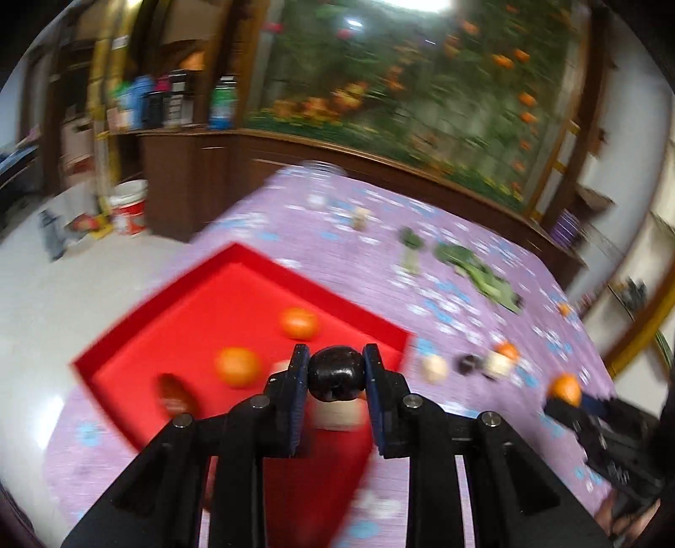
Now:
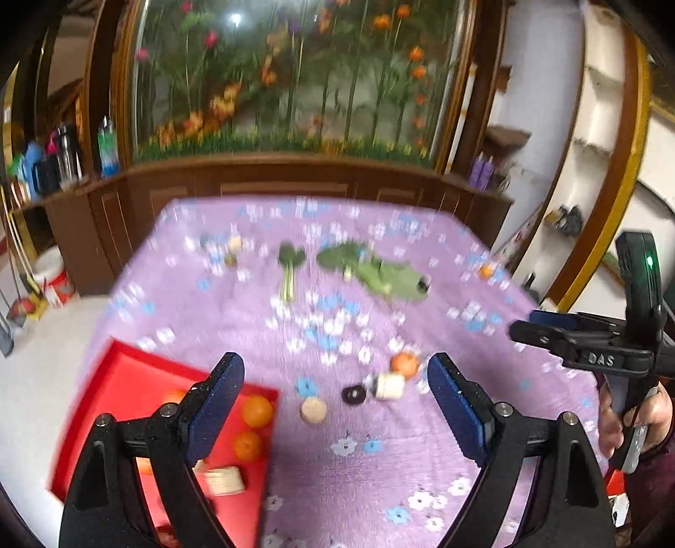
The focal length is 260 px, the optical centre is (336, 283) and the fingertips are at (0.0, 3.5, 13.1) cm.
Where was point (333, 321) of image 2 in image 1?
[447, 301]
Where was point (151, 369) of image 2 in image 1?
[269, 284]
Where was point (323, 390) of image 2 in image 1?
[439, 353]
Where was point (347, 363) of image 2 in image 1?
[460, 339]
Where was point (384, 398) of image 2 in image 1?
[490, 376]
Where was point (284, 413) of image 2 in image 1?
[407, 360]
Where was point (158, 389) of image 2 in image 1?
[274, 304]
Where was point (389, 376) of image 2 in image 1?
[498, 356]
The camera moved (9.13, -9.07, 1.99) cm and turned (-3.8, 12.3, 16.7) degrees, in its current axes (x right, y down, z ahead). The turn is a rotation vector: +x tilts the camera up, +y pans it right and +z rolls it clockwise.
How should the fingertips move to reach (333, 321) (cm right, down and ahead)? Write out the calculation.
In image 1: (447, 301)
Lens distortion: small
Corrected for the turn = (447, 301) rotated by (3.8, -12.3, -16.7) degrees = (385, 260)
Parallax in y = 260 - 321 = -61 px
Pixels from centre = 260 - 283 = -23 px
Depth = (focal length * move down - pixels from centre * move ahead) / parallax = (260 * (-9.07) - (-23) * 1.99) / (-61) = (-2358.2 - (-45.77)) / (-61) = -2312.43 / (-61) = 37.9 cm
Right of the camera = (x - centre x) * depth / focal length = (333 - 336) * 37.9 / 260 = -0.4 cm
Down from the camera = (y - centre y) * depth / focal length = (321 - 283) * 37.9 / 260 = 5.5 cm
From the fingertips = (right, down, depth) - fingertips = (-0.4, 5.5, 37.9) - (0.0, 3.5, 13.1) = (-0.4, 2.0, 24.8) cm
Would closing now pinch that exact spot? no
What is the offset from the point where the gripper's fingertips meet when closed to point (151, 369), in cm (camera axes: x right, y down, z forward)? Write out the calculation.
In image 1: (269, 284)
Lens distortion: too large to triangulate
Estimated depth: about 25.0 cm
Right of the camera: about -23.0 cm
Down from the camera: about 10.6 cm
From the fingertips = (right, down, depth) - fingertips = (-23.0, 10.6, 25.0) - (0.0, 3.5, 13.1) = (-23.0, 7.1, 11.9) cm
Would closing now pinch that exact spot? no
